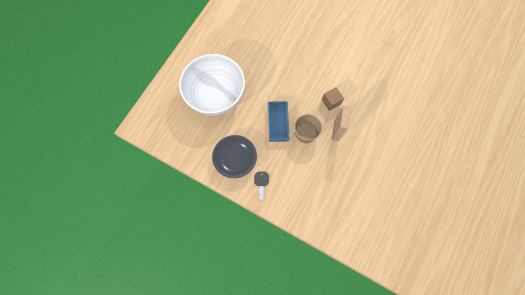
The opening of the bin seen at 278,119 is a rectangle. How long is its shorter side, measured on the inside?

Approx. 3.3 centimetres.

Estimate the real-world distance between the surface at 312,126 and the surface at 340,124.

Approx. 8.2 centimetres.

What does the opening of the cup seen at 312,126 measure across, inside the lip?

Approx. 4.8 centimetres.

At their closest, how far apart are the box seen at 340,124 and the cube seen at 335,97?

Approx. 2.2 centimetres.

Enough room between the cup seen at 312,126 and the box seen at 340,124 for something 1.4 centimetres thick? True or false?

True.

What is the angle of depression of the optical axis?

Approx. 74 degrees.

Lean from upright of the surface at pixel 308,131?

Approx. 90 degrees.

